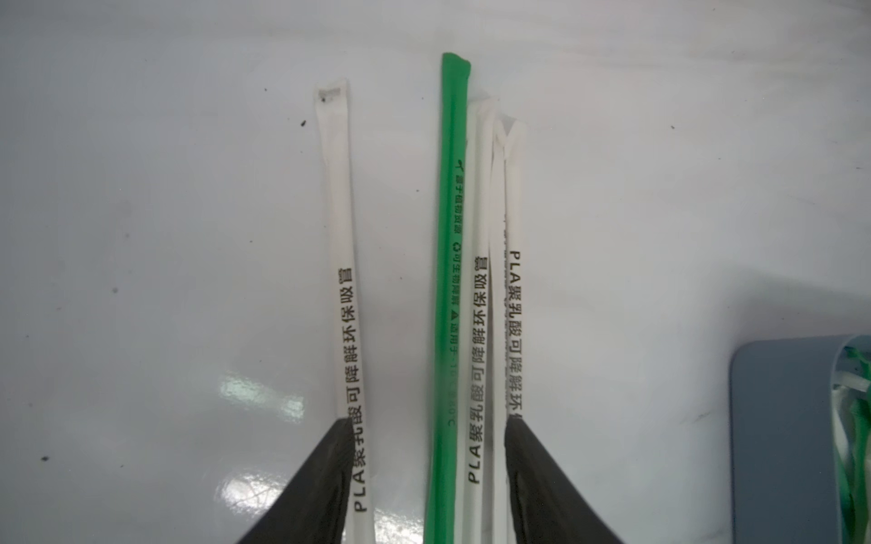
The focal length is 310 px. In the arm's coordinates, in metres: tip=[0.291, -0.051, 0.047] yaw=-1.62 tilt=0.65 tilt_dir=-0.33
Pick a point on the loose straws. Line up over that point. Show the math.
Loose straws: at (450, 282)
Where the gripper would land: (414, 405)
Gap right in the picture: about 0.016 m
Gap up in the picture: about 0.050 m
Picture right, in the arm's axes = (cos(yaw), sin(yaw)) = (cos(-1.62), sin(-1.62)) = (-0.049, -0.999)
Picture up, in the arm's axes = (-sin(yaw), cos(yaw)) = (0.999, -0.049)
Move = gap right * picture right + gap up * picture up = 0.016 * (-0.049, -0.999) + 0.050 * (0.999, -0.049) = (0.049, -0.018) m
Target = tip + move = (0.291, -0.051) + (0.049, -0.018) = (0.340, -0.069) m
Length of the move = sqrt(0.049^2 + (-0.018)^2) = 0.052 m
Lined up before the move (within 0.02 m)? 0.052 >= 0.02, so no
